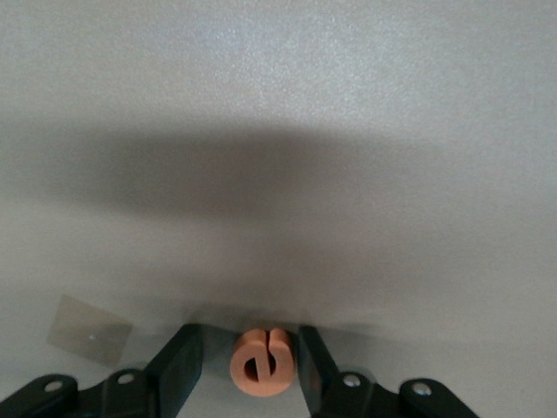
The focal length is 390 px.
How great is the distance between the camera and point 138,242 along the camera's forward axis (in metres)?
0.15

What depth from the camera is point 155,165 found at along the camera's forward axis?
5.48 inches

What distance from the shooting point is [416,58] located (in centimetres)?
13.1

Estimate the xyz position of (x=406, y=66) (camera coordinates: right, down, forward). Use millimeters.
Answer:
(44, -49, 132)

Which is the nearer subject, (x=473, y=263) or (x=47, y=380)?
(x=47, y=380)

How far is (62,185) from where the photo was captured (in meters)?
0.14

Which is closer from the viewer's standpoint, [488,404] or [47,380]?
[47,380]

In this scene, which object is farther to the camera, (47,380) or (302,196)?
(302,196)

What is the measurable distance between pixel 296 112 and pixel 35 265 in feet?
0.38

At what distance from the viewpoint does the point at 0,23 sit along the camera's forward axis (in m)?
0.13

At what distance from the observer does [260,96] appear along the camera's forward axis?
0.13m

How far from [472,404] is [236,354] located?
102 mm

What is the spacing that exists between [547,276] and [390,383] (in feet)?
0.25

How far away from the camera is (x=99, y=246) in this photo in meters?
0.15

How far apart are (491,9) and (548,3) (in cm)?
1.9

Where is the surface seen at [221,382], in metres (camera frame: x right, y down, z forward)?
(-0.024, 0.072, 0.159)

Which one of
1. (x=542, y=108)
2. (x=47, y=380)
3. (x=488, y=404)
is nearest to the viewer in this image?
(x=47, y=380)

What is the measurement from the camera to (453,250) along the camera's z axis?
0.15 meters

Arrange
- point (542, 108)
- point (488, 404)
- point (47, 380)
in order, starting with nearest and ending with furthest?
point (47, 380) < point (542, 108) < point (488, 404)

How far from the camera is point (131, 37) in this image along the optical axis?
130mm

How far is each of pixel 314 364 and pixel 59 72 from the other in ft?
0.43

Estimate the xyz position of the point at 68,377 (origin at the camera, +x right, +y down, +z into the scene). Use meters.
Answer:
(-0.061, 0.049, 0.111)

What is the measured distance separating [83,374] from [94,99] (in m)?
0.11
